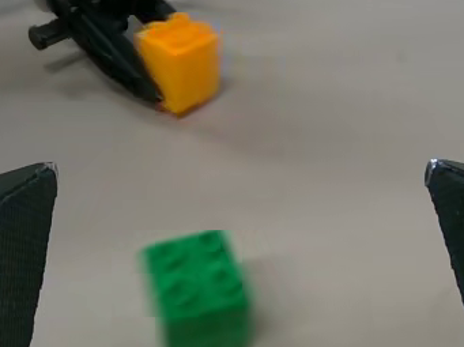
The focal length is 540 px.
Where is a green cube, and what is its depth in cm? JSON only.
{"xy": [193, 274], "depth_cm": 17.9}
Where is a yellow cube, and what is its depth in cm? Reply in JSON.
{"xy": [178, 46], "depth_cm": 27.4}
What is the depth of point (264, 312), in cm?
20.1
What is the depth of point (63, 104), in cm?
30.5
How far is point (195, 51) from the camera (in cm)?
27.7
